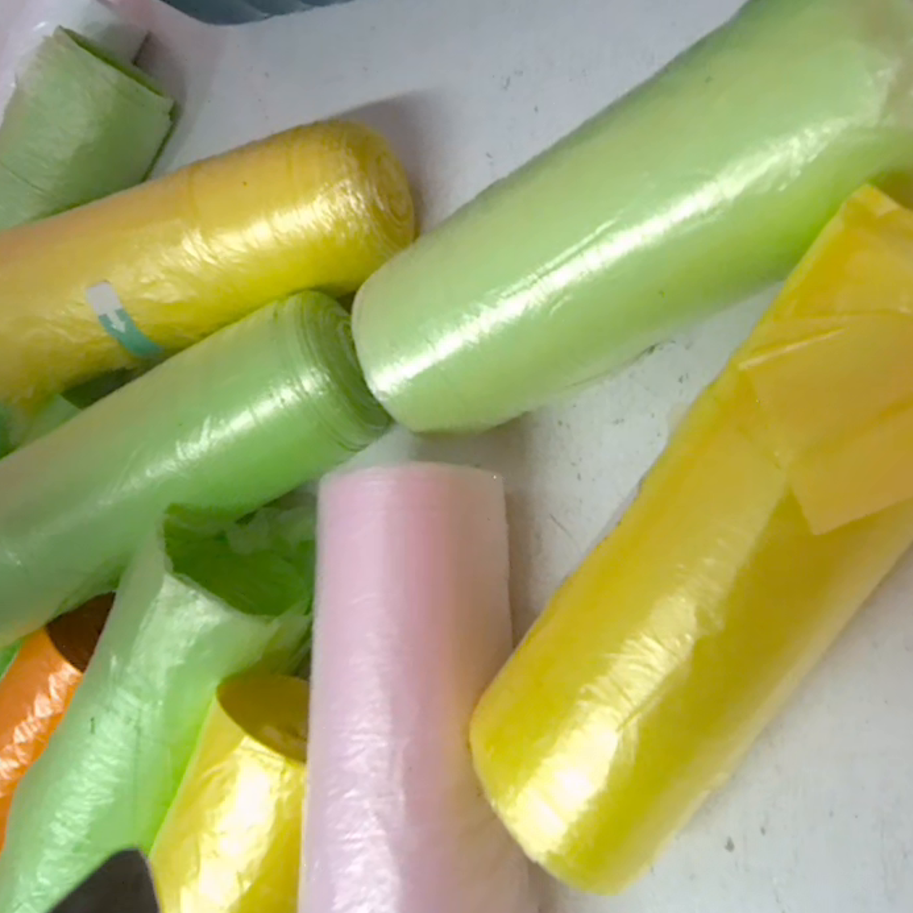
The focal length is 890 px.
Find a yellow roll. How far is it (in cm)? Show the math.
Pixel: (885, 378)
Opposite edges: (652, 467), (836, 637)
Apparent span = sqrt((836 - 652)^2 + (637 - 467)^2) = 251 px
Actual span ≈ 4.9 cm
Distance = focal length * actual span / apparent span = 890 * 4.9 / 251 = 17.4 cm
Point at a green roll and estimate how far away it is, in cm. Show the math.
Pixel: (683, 196)
Opposite edges: (605, 110), (714, 311)
Apparent span = sqrt((714 - 605)^2 + (311 - 110)^2) = 229 px
Actual span ≈ 5.1 cm
Distance = focal length * actual span / apparent span = 890 * 5.1 / 229 = 19.8 cm
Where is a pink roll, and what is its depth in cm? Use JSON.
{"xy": [420, 905], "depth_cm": 19.6}
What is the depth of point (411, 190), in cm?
29.6
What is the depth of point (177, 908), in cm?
23.2
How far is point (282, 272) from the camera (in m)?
0.274
